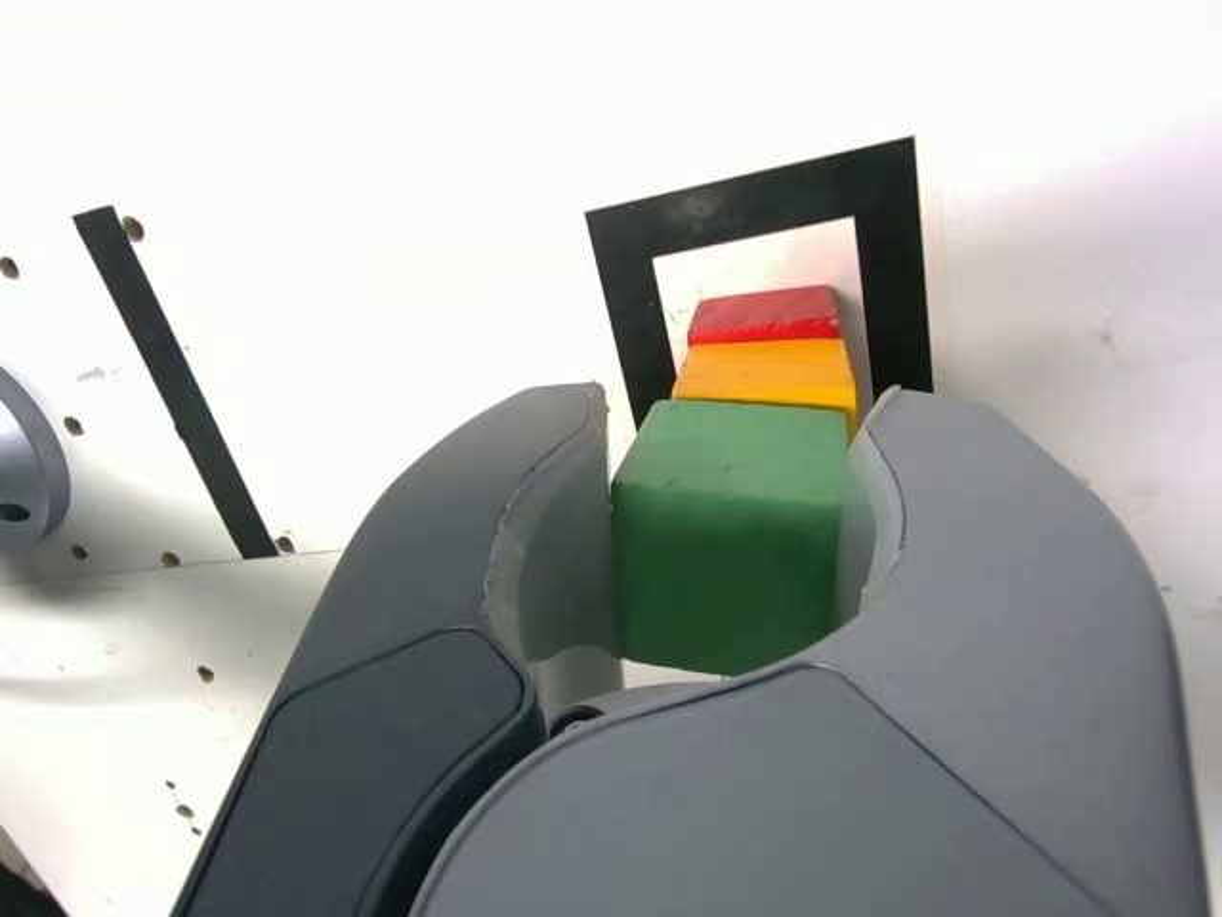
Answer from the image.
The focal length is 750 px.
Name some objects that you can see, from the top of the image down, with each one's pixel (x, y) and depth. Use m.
red block: [804, 312], 0.203 m
yellow block: [806, 373], 0.170 m

